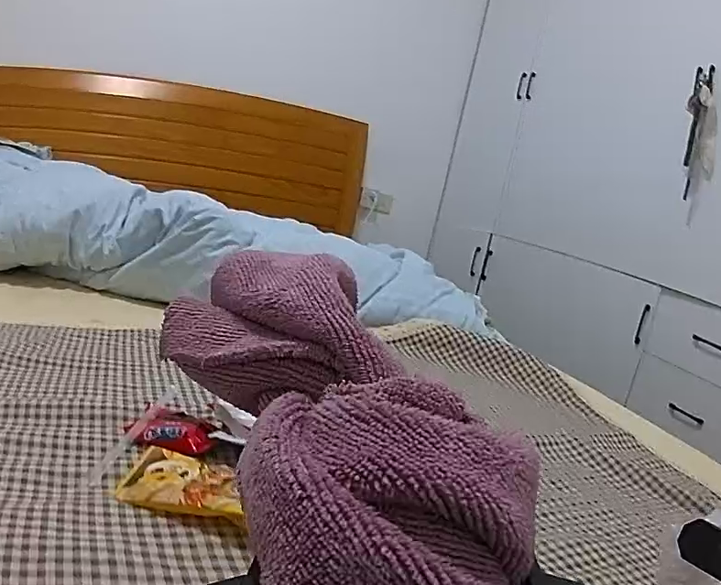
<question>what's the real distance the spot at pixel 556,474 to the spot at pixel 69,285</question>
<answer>Around 1070 millimetres.</answer>
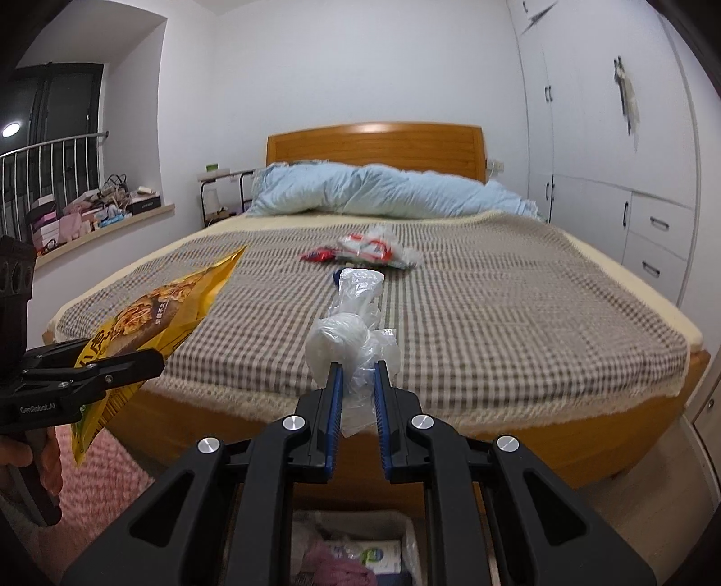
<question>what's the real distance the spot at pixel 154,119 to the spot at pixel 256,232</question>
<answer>Around 1575 millimetres.</answer>
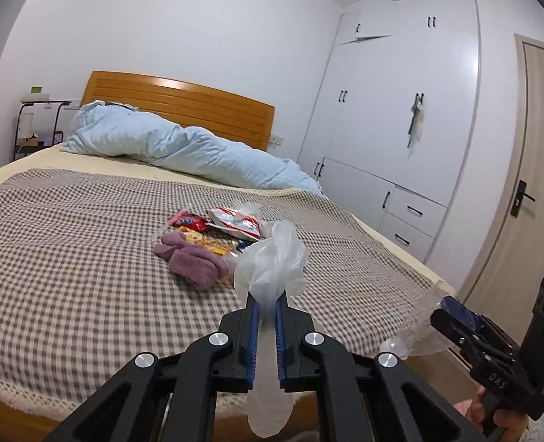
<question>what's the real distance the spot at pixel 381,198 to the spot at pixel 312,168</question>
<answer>Around 894 millimetres.</answer>
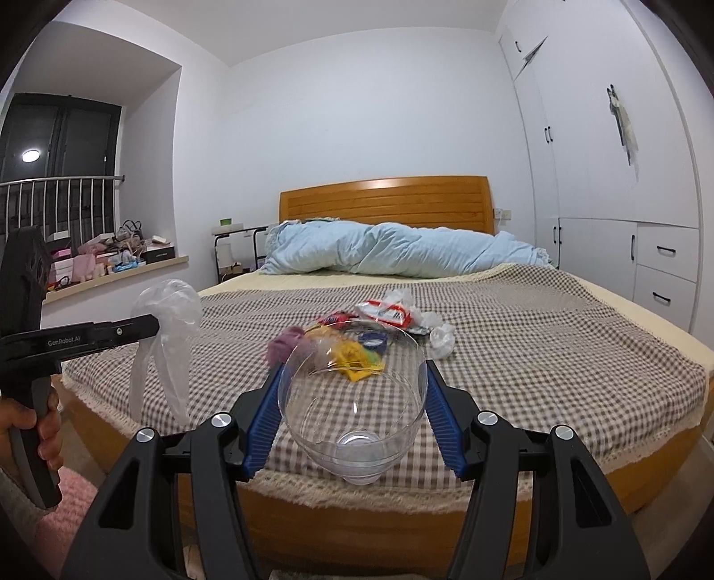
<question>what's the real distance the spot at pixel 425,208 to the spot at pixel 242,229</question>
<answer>Around 1555 millimetres.</answer>
